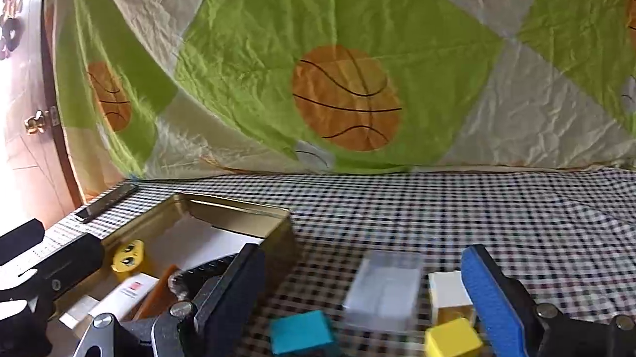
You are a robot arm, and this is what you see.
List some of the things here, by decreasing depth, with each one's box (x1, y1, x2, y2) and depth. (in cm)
1. brown object: [292, 45, 402, 152]; 41.9 cm
2. yellow round toy: [111, 240, 148, 280]; 23.2 cm
3. clear plastic container: [343, 251, 423, 332]; 21.7 cm
4. brown object: [132, 265, 179, 320]; 19.3 cm
5. white box: [428, 271, 476, 326]; 19.3 cm
6. white box: [88, 273, 158, 321]; 18.1 cm

